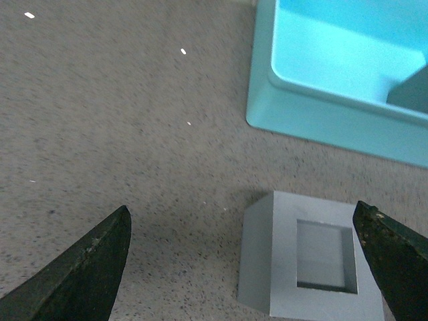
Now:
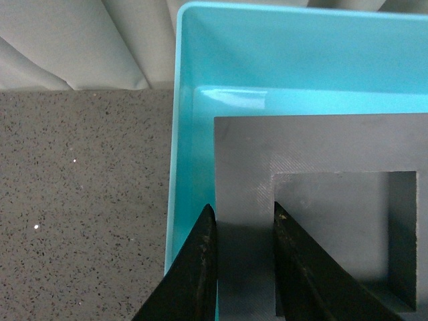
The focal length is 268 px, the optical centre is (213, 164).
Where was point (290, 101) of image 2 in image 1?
[321, 29]
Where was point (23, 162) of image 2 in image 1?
[138, 19]
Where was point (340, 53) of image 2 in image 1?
out of view
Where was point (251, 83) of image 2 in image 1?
[298, 11]
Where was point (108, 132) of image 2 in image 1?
[198, 17]
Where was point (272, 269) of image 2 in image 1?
on the gripper
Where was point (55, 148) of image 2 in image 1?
[161, 17]
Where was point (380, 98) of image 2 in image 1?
[378, 42]
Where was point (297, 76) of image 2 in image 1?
[330, 9]
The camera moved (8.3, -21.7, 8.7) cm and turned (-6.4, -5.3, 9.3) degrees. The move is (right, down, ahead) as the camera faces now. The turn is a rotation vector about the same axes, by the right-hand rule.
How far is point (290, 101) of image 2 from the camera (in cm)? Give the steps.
Same point in image 1: (321, 29)
Lens distortion: small
With the camera's turn undone = (321, 29) rotated by (6.4, 5.3, -9.3) degrees = (331, -38)
Parallax in y = -38 - 101 = -139 px
Pixels from centre = -38 - 164 = -202 px
Depth = (focal length × move down - pixels from centre × move ahead) / parallax = (268 × (-21.7) - (-202) × 8.7) / (-139) = (-5815.6 - (-1757.4)) / (-139) = -4058.2 / (-139) = 29.2 cm
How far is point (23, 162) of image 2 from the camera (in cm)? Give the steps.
Same point in image 1: (138, 19)
Lens distortion: small
With the camera's turn undone = (138, 19) rotated by (6.4, 5.3, -9.3) degrees = (134, -5)
Parallax in y = -5 - 162 = -167 px
Pixels from centre = -5 - 164 = -169 px
Depth = (focal length × move down - pixels from centre × move ahead) / parallax = (268 × (-21.7) - (-169) × 8.7) / (-167) = (-5815.6 - (-1470.3)) / (-167) = -4345.3 / (-167) = 26.0 cm
